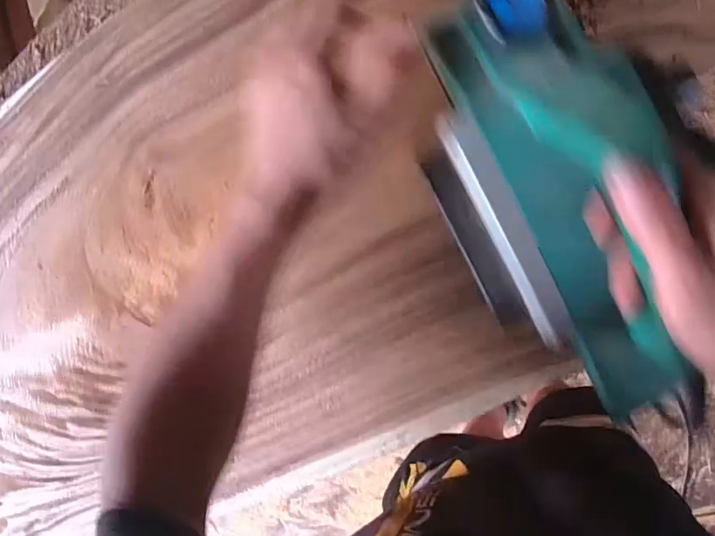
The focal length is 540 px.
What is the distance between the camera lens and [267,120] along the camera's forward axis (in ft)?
1.041

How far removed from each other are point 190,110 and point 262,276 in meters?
0.178

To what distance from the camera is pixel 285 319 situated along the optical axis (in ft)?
1.338

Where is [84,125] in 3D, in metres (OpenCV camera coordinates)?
(-0.255, -0.117, 0.430)

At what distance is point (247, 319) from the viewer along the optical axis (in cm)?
32.6

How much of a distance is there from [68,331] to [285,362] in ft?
0.733

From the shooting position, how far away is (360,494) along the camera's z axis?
142.6cm

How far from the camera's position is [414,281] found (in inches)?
15.53

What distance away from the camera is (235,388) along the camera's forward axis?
330 millimetres

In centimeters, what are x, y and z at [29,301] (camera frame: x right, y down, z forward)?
(-33.0, 3.9, 45.8)

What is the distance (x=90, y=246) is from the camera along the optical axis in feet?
1.438

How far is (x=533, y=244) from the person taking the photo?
28.5cm

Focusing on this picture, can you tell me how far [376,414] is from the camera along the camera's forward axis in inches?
15.97

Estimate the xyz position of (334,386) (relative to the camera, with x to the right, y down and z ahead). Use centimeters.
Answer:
(-2.0, 9.0, 40.9)

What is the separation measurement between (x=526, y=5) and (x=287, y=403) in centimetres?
33.0
